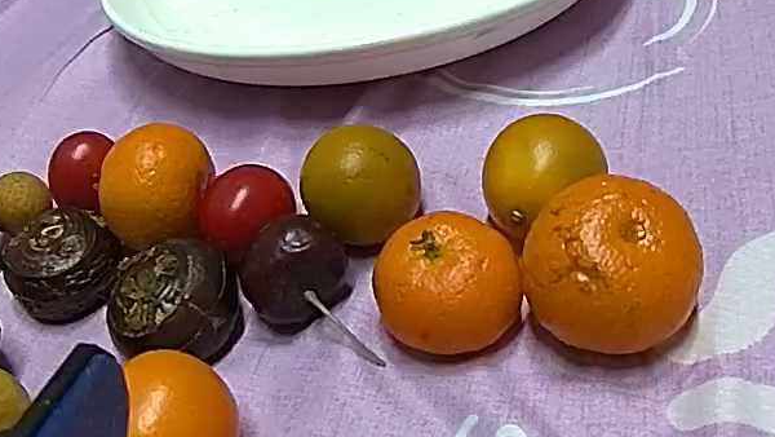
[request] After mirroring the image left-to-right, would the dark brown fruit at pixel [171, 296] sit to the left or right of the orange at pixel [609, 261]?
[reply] Right
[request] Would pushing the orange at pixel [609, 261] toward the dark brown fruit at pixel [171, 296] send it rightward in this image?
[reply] No
